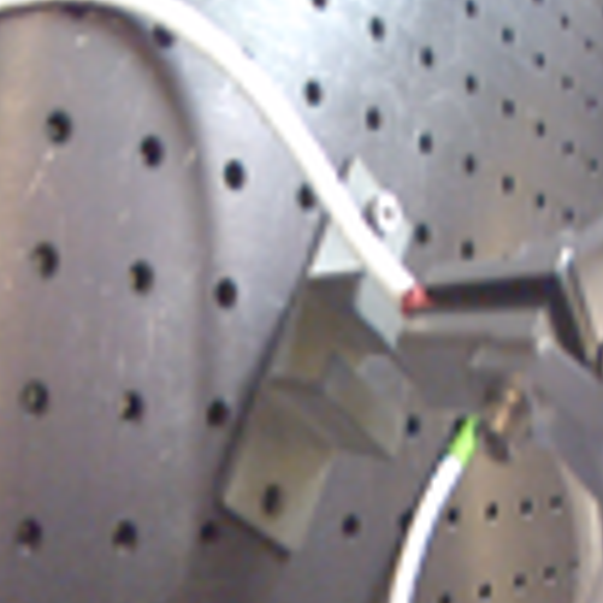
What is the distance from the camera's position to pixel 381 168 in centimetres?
19.9

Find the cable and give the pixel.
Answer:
(257,79)

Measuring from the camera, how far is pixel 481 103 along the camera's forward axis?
0.232 m

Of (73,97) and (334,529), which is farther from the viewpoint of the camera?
(334,529)

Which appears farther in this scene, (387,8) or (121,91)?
(387,8)

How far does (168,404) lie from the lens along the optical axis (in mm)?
154

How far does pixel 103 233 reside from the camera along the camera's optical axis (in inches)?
5.69

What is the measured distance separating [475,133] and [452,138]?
15mm

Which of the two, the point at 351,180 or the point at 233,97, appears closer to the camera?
the point at 233,97

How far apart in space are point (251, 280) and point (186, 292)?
0.065 ft

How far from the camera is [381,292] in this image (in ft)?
0.523

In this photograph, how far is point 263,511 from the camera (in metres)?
0.170

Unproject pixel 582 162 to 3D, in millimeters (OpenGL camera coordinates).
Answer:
(136, 52, -280)

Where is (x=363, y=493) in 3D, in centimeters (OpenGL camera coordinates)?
(2.0, -4.5, -19.2)

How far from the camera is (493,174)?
9.25 inches

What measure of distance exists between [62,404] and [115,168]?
4.5cm

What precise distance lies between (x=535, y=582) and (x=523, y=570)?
12 mm

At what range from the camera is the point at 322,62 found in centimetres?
18.5
